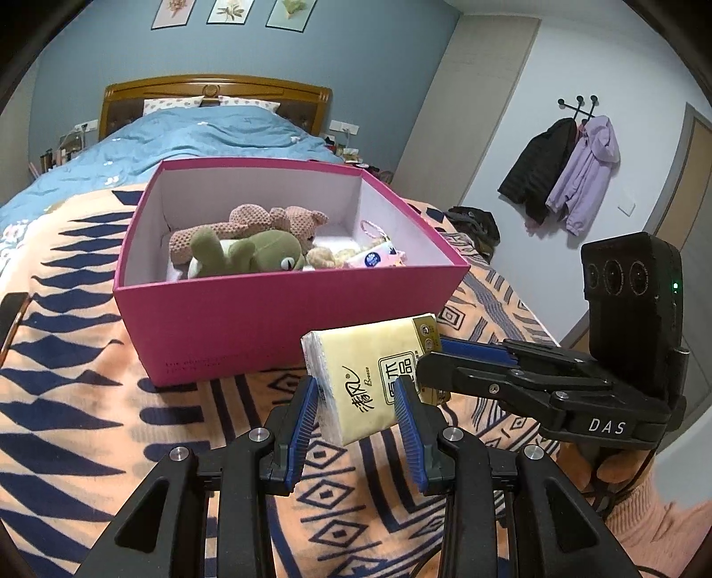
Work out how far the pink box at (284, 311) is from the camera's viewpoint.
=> 17.8 cm
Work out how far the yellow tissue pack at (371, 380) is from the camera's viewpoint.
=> 12.0 cm
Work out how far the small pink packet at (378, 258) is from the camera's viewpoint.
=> 26.3 cm
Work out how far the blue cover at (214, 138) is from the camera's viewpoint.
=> 102.9 cm
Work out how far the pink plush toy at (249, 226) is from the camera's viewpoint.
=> 26.6 cm
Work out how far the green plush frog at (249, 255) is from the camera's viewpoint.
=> 23.4 cm
